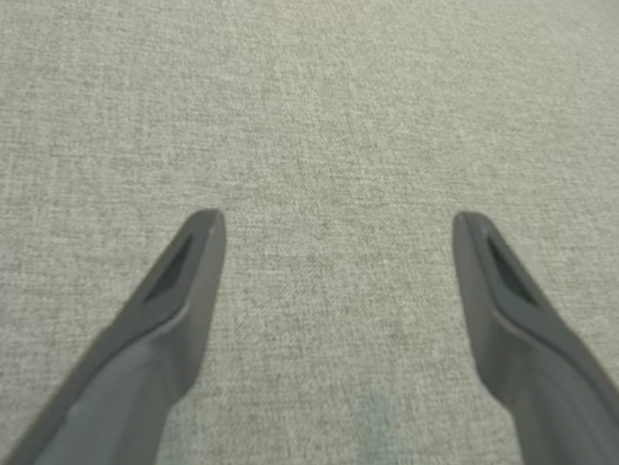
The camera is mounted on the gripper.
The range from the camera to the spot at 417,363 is 146 mm.
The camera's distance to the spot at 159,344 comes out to 78 mm.
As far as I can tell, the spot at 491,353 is 82 mm from the camera.
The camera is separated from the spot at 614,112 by 242 mm.
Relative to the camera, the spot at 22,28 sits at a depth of 173 mm.
